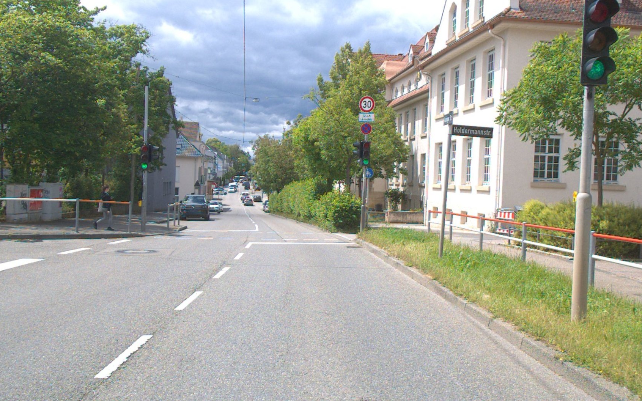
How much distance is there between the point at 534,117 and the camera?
15.5 m

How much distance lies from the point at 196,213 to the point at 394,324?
107 feet

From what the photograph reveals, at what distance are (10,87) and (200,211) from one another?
17021mm

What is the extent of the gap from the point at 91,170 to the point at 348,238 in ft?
65.9

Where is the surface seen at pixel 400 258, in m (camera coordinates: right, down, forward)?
(1.75, 1.23, 13.53)

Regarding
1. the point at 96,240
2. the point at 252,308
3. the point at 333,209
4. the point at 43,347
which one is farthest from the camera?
the point at 333,209

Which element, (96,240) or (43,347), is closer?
(43,347)

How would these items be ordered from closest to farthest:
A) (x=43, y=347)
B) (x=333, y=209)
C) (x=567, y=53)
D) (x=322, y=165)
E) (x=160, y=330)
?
(x=43, y=347) → (x=160, y=330) → (x=567, y=53) → (x=333, y=209) → (x=322, y=165)

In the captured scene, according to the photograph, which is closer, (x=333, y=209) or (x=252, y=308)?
(x=252, y=308)

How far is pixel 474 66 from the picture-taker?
32514 millimetres

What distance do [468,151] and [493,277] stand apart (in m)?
24.4

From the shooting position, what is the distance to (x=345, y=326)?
23.5ft

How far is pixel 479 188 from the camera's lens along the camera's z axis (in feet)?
99.4

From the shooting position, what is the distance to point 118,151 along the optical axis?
39.7 meters

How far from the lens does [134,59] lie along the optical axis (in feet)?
154

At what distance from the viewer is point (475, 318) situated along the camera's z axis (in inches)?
305

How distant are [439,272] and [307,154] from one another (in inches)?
923

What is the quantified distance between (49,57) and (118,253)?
11.9m

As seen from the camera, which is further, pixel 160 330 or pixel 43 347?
pixel 160 330

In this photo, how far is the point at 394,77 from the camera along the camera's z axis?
60472mm

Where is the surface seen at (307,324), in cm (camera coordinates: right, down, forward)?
(-16, 140, 726)

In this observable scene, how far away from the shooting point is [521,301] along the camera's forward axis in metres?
7.57

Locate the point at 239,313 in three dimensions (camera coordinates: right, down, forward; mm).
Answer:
(-1039, 1384, 7844)
